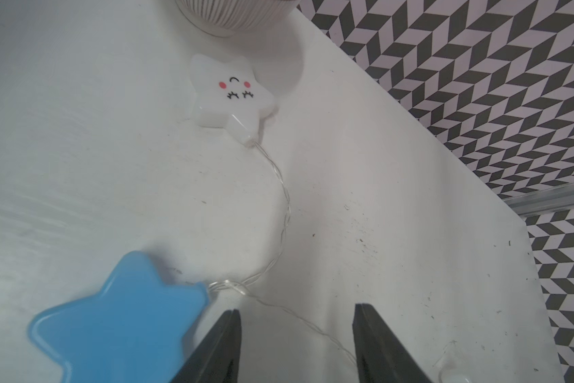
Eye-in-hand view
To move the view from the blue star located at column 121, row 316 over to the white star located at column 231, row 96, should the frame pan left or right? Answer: right
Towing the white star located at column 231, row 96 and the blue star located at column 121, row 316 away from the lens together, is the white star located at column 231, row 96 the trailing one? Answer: no
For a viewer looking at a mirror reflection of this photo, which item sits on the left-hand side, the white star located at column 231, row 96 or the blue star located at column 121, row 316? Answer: the white star
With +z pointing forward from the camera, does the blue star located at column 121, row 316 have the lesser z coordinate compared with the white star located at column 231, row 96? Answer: yes
